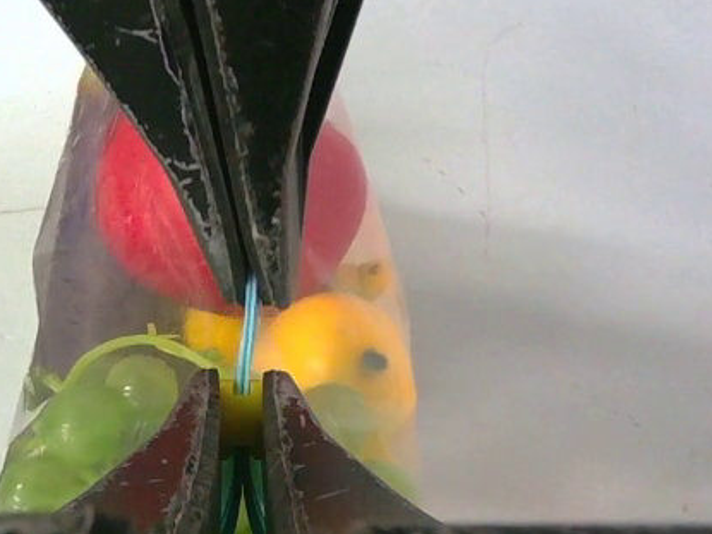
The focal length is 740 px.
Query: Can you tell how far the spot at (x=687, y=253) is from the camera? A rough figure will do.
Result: Approx. 519 mm
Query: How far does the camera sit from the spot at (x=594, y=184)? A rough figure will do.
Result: Approx. 501 mm
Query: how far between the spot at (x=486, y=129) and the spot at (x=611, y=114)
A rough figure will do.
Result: Approx. 99 mm
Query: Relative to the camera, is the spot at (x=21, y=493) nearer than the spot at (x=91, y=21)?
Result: No
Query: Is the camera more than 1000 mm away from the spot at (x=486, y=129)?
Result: No
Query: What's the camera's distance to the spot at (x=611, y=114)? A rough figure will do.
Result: Approx. 522 mm
